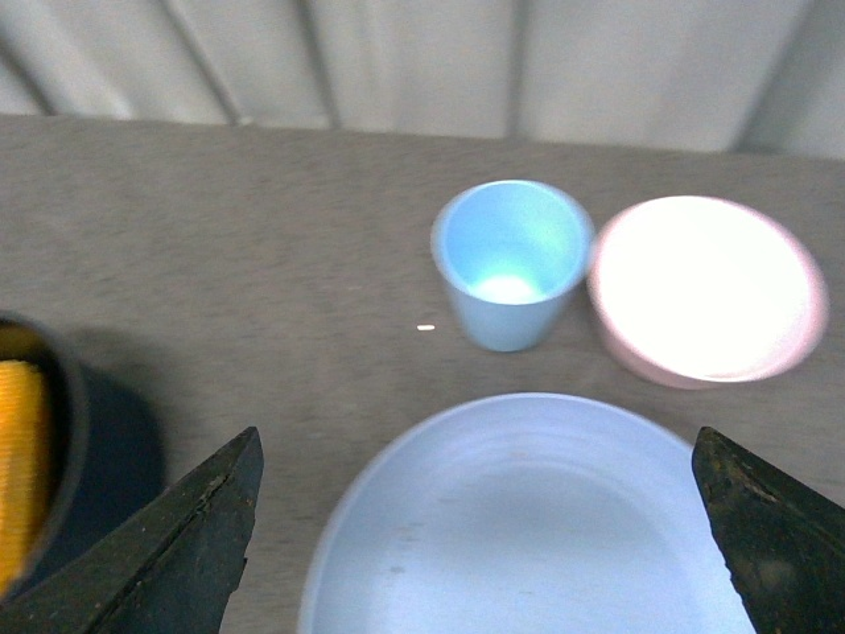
Prompt: Distance from the jaw tips to the corn along the approach axis?
A: 0.131 m
B: 0.203 m
Response: A: 0.131 m

Prompt: Check: the corn lies to the left of the end effector?
A: No
B: Yes
Response: B: Yes

